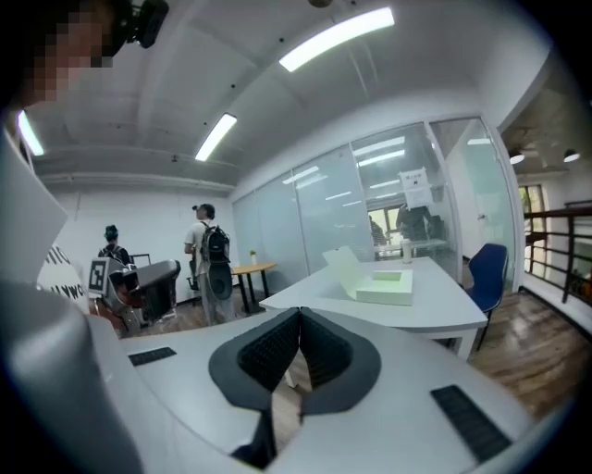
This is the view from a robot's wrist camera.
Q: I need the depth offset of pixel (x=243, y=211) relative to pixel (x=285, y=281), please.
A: 0.63 meters.
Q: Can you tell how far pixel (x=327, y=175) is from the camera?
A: 1.97 meters.
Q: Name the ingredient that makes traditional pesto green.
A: Fresh basil
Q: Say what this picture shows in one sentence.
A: It shows a gripper's view of an office-like room with an open pale green box on a white table and people off to the left.
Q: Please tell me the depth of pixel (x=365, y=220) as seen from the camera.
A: 1.73 meters.
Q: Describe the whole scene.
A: A fisheye view shows a bright indoor workspace with white walls, frosted glass partitions and long ceiling lights. A white table holding an open pale green box stands ahead, with a blue chair beside it. Two people are in the background on the left, part of another person is close by at the upper left, and black gripper jaws are in the foreground.
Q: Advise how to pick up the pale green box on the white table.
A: Grip it gently by the sides of its base and keep the open flap clear so the box isn't crushed or tipped.
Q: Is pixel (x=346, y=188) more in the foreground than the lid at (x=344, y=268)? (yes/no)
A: No.
